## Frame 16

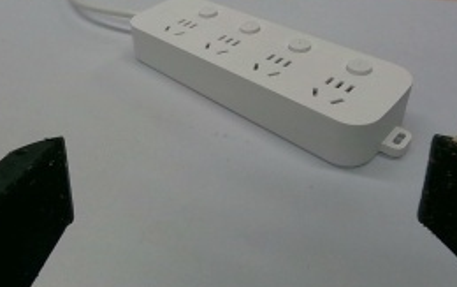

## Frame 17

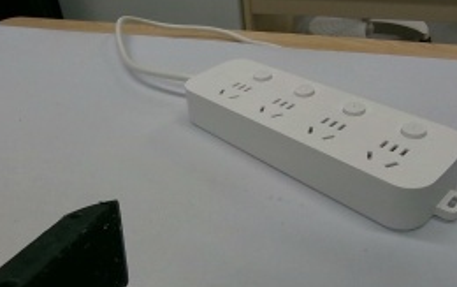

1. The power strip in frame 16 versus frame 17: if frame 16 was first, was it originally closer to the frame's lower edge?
no
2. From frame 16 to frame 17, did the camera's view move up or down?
up
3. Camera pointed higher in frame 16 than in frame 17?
no
